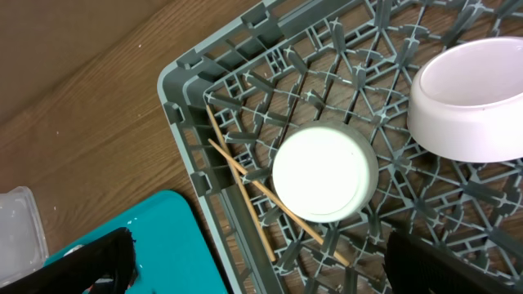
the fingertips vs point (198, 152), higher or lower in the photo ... lower
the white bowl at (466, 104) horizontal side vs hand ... right
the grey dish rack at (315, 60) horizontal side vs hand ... right
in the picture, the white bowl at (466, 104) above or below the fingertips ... above
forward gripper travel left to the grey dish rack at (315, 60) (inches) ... 12
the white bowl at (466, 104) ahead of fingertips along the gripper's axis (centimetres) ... 13
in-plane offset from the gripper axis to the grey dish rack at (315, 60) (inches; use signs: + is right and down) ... (3, -1)
